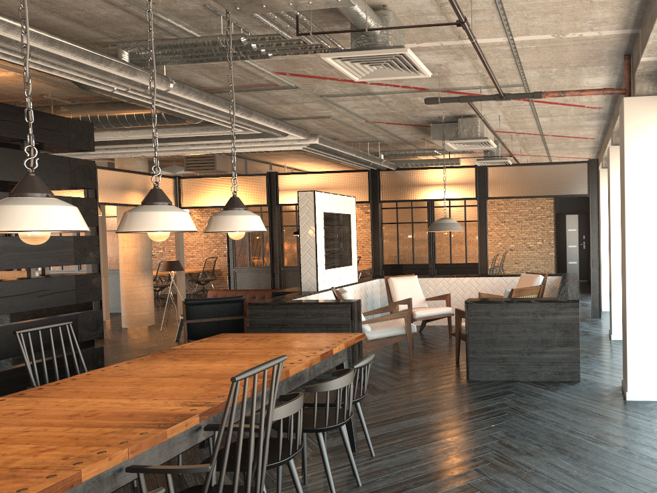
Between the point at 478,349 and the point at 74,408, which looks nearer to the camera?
the point at 74,408

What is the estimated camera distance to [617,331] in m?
6.86

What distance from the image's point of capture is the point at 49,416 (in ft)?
9.14

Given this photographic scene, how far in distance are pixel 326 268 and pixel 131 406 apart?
5.01 meters

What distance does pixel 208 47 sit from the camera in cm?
440

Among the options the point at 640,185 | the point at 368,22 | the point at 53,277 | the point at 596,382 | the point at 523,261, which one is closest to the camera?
the point at 368,22

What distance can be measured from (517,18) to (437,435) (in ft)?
10.4

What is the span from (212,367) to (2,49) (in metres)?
2.45

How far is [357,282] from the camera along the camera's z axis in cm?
873

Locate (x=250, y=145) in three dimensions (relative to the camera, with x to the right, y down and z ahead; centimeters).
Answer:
(-93, -128, 779)

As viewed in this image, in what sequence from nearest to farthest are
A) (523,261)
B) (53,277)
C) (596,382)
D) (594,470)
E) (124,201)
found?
(594,470), (596,382), (53,277), (124,201), (523,261)

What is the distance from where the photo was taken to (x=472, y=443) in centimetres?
388

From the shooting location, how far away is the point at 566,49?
14.8 feet

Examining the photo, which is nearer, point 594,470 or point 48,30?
point 594,470

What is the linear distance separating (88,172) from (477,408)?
465 cm

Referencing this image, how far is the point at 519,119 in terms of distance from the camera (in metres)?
7.38

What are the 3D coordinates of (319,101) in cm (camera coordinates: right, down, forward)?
(-9, -169, 690)

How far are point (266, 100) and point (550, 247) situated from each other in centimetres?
916

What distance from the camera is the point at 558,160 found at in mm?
11501

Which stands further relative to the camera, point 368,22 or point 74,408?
point 368,22

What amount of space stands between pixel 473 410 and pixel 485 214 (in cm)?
550

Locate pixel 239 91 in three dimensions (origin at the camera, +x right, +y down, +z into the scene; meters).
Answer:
(-0.90, -1.65, 6.56)

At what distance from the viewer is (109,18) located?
465 cm
